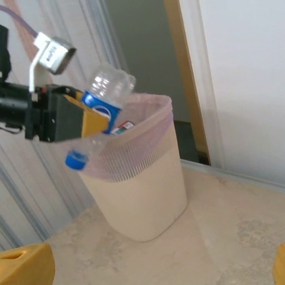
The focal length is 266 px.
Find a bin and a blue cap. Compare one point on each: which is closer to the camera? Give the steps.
Bin: pixel (143, 192), depth ≈ 59.0 cm
Blue cap: pixel (75, 159), depth ≈ 42.7 cm
Compare the depths: 42.7 < 59.0
Closer: blue cap
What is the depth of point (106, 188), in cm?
57.9
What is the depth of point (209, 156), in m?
0.96
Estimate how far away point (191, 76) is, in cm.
82.4
